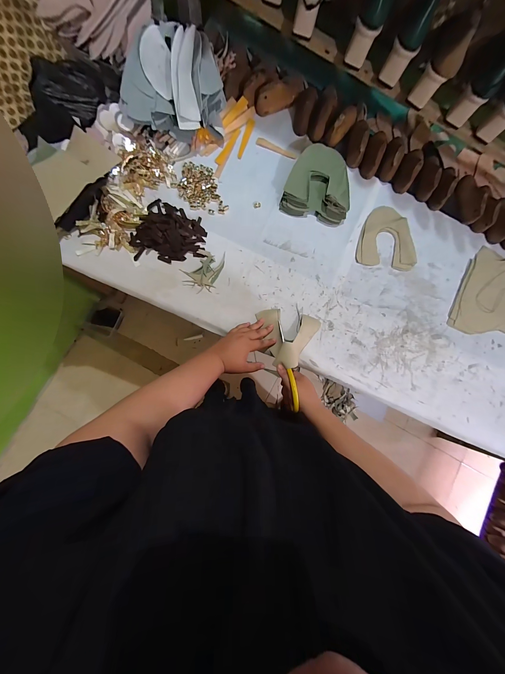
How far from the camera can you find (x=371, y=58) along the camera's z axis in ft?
1.84

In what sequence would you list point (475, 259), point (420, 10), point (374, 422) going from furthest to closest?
1. point (374, 422)
2. point (475, 259)
3. point (420, 10)

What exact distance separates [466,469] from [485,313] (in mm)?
1298

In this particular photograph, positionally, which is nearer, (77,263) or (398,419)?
(77,263)

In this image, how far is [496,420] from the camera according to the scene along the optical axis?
2.007ft

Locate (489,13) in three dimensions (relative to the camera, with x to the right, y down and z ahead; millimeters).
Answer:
(569, -774, 559)

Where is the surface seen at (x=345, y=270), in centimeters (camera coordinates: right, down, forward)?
(24.5, -17.4, 61.4)

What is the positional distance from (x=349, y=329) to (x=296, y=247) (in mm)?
252

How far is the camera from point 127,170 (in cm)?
57.3

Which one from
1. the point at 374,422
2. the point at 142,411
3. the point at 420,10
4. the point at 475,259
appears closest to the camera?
the point at 142,411

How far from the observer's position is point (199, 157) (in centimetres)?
60.9

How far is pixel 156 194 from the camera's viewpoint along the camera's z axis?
22.93 inches

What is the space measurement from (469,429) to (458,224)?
0.56 meters

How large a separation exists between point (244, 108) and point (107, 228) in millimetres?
476

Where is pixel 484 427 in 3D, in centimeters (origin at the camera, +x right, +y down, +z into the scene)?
(60.6, 23.5, 60.9)

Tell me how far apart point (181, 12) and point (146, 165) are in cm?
51.5

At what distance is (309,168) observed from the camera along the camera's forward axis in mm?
593

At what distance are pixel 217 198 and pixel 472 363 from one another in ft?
2.64

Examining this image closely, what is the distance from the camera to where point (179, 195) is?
58.8 cm

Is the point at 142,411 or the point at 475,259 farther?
the point at 475,259

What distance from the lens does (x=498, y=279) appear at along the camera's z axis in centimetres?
63.6

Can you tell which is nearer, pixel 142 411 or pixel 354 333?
pixel 142 411

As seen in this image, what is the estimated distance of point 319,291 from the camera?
60.1 cm
